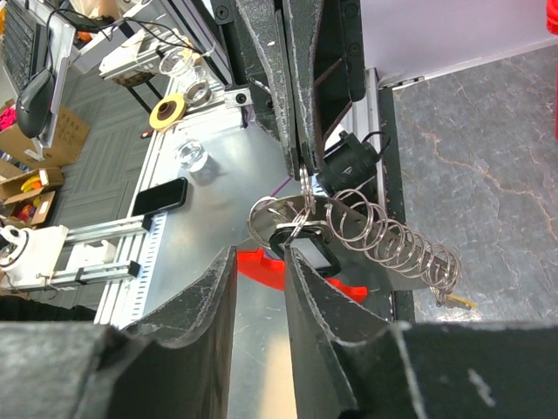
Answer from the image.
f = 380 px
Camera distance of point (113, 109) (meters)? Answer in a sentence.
Point (113, 109) appears at a camera distance of 2.933 m.
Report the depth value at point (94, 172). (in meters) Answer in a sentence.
Point (94, 172) is at a depth of 2.587 m.
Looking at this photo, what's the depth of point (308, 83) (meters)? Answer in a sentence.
The photo places point (308, 83) at a depth of 0.142 m.
